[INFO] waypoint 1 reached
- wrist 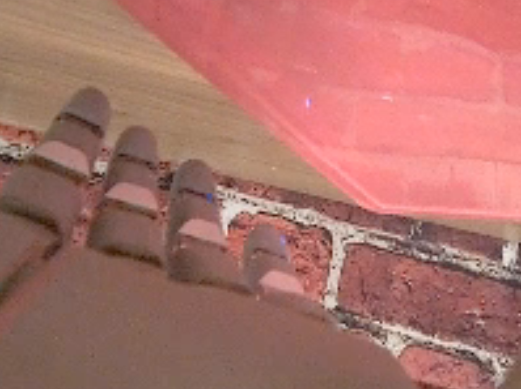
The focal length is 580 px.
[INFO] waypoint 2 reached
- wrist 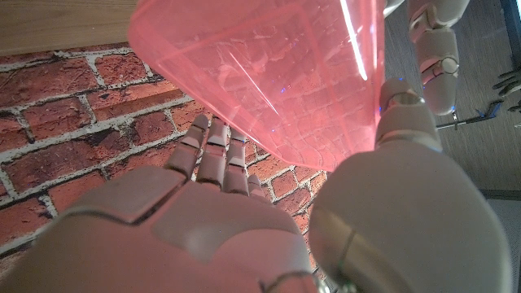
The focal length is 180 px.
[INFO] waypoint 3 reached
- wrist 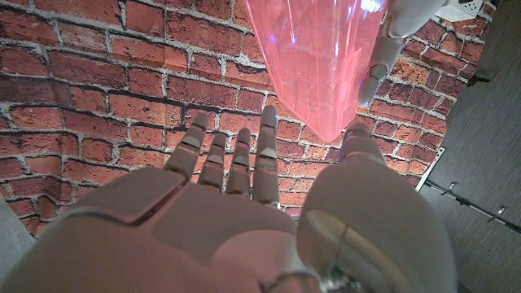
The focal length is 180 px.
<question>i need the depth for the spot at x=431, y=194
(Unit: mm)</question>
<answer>1553</answer>
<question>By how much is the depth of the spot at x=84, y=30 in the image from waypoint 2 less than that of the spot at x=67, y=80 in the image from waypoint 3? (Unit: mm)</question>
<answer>124</answer>
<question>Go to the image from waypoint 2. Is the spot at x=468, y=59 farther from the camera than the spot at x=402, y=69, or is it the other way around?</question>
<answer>spot at x=402, y=69</answer>
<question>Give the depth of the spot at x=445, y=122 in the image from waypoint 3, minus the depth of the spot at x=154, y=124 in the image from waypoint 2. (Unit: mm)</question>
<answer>365</answer>
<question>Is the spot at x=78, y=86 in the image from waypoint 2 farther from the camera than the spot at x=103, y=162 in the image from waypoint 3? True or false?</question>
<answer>False.</answer>
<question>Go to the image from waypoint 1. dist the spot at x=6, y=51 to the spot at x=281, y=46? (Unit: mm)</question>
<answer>247</answer>
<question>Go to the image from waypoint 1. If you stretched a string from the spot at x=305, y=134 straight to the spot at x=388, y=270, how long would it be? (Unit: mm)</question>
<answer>308</answer>
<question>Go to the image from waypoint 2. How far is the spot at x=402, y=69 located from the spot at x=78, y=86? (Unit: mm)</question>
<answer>2036</answer>
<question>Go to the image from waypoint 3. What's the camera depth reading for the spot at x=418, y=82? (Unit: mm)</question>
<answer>692</answer>
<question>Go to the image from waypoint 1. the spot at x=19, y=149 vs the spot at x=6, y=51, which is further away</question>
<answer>spot at x=19, y=149</answer>
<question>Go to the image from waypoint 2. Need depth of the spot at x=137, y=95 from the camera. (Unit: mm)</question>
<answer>406</answer>
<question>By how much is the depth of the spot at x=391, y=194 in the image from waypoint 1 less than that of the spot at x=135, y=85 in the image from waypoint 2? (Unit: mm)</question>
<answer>189</answer>
